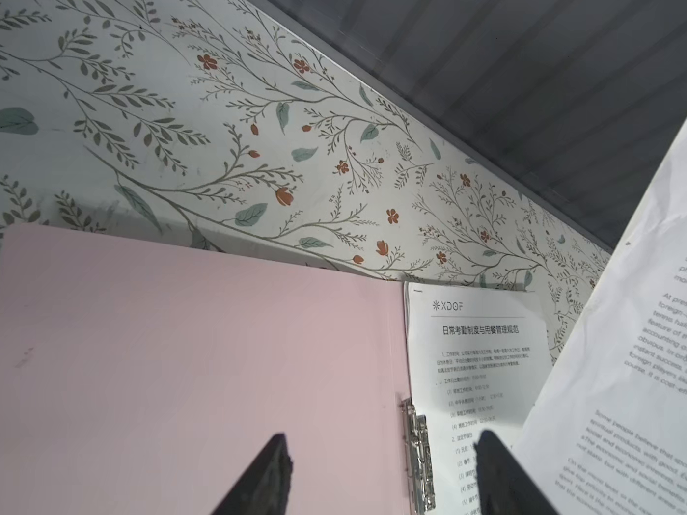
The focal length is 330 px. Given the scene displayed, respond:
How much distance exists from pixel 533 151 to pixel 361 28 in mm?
298

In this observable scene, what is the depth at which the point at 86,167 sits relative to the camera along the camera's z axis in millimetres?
244

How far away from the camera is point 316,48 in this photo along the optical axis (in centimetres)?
38.3

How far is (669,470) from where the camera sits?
158mm

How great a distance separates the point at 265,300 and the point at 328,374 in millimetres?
75

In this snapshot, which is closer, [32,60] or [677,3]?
[32,60]

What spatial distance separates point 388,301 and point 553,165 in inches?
14.88

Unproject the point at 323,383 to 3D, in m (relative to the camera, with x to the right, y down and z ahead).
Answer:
(-0.014, 0.095, 0.268)

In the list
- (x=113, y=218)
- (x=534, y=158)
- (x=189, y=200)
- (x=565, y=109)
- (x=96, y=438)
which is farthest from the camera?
(x=534, y=158)

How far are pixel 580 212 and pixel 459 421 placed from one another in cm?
46.8

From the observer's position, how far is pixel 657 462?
161 mm

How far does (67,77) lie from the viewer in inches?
10.06

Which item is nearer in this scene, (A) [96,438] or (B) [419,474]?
(A) [96,438]

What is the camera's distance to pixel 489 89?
0.41 m

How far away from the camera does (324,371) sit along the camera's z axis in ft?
0.89

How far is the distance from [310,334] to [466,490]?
200 mm

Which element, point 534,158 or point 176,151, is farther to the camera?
point 534,158

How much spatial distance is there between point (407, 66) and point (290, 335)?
1.125ft

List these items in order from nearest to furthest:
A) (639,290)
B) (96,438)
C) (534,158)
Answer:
(639,290)
(96,438)
(534,158)

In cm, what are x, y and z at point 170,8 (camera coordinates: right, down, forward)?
(-14.7, -20.1, 30.7)

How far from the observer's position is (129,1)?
29.3 cm

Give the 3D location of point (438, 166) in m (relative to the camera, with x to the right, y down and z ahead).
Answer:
(0.124, -0.109, 0.414)

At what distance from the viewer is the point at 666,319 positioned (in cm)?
16.6
